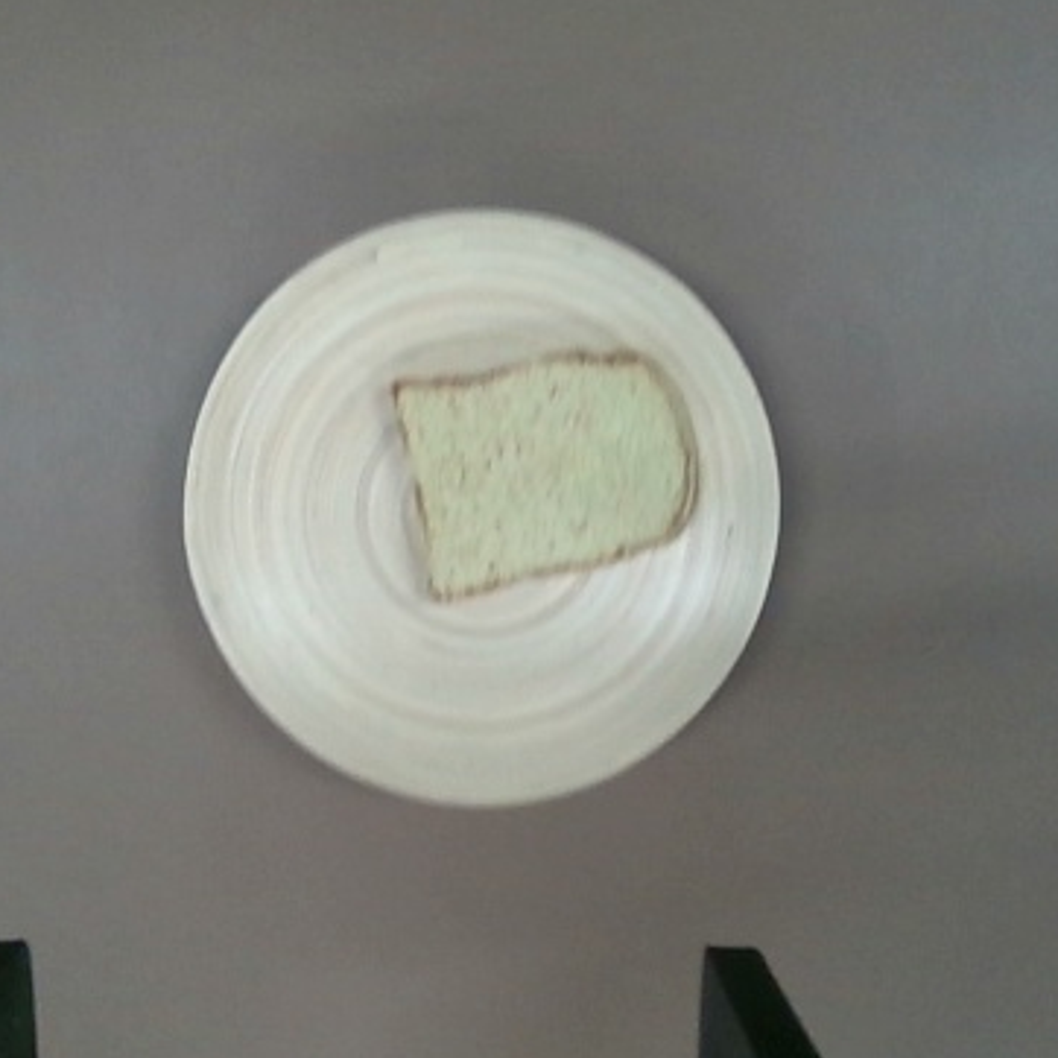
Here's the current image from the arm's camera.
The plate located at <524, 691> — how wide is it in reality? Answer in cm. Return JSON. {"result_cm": 30.2}
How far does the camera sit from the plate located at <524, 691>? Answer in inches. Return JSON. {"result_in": 23.8}
